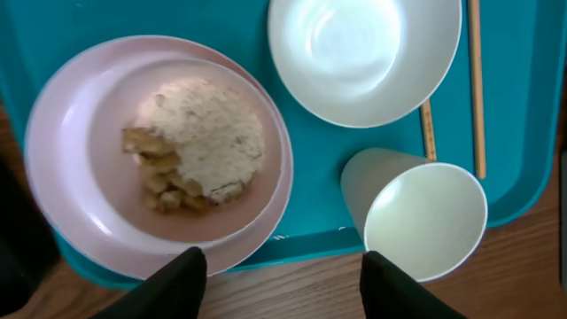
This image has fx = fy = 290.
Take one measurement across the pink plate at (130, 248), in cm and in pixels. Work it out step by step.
True size: about 18.3 cm
Opposite edges: (26, 164), (289, 147)
Apparent size = sqrt((289 - 26)^2 + (164 - 147)^2) = 264 px
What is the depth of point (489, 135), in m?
0.248
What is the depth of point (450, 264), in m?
0.174
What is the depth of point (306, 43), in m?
0.207
